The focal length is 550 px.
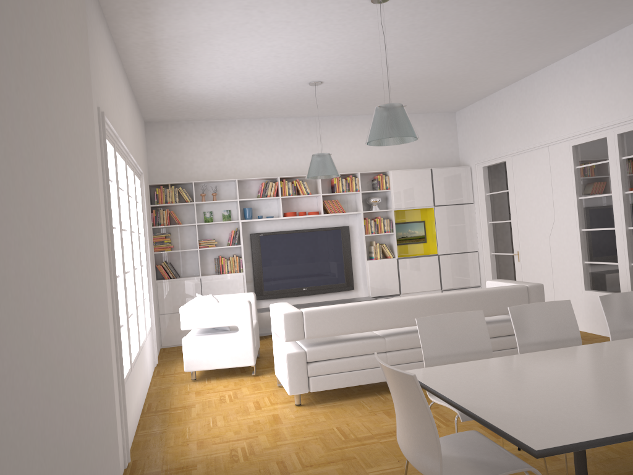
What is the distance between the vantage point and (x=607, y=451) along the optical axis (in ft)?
11.3

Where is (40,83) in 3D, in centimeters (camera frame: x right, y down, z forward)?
(-79, -41, 157)

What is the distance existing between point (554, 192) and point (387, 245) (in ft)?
9.19

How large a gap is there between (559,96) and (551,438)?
20.3 feet

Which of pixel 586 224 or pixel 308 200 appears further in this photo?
pixel 308 200

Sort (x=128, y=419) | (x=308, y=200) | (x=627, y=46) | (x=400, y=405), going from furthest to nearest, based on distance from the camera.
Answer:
(x=308, y=200) > (x=627, y=46) > (x=128, y=419) > (x=400, y=405)

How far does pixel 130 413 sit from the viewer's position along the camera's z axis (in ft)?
14.2

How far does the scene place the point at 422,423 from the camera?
2.26 meters

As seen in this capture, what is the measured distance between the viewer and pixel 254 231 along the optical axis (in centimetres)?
889

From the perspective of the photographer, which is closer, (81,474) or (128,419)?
(81,474)

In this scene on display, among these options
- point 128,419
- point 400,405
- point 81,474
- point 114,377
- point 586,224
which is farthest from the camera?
point 586,224

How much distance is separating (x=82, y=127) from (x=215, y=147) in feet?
22.3

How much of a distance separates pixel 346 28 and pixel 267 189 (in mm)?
3791

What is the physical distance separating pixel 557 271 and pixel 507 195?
106 inches

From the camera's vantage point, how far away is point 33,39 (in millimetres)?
1537

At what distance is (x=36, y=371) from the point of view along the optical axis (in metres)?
1.33

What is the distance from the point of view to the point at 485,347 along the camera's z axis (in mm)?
3523

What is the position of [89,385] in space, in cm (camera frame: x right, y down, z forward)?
(-80, 56, 194)

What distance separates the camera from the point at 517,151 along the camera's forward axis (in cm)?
805

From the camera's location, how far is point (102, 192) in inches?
149

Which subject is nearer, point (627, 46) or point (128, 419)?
point (128, 419)

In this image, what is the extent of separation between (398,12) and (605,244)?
381 centimetres

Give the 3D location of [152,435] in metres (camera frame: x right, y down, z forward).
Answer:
(-1.32, 1.69, 4.42)
